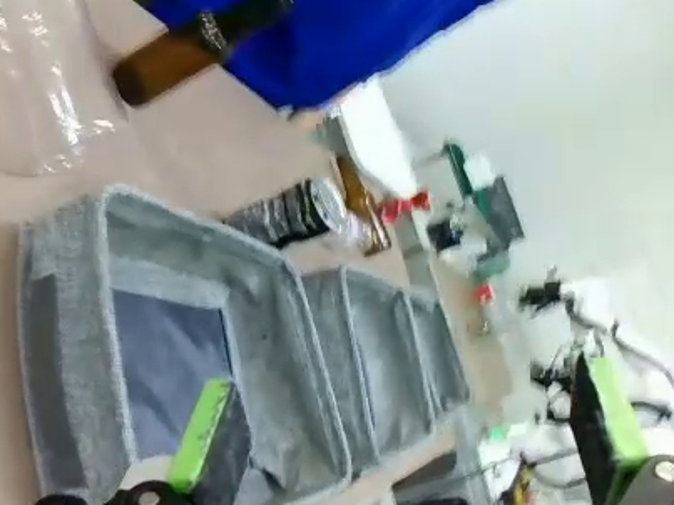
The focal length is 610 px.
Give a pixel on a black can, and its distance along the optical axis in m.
(295, 211), 0.61m
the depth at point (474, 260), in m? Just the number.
2.94
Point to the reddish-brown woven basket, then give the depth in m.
can't see any reddish-brown woven basket
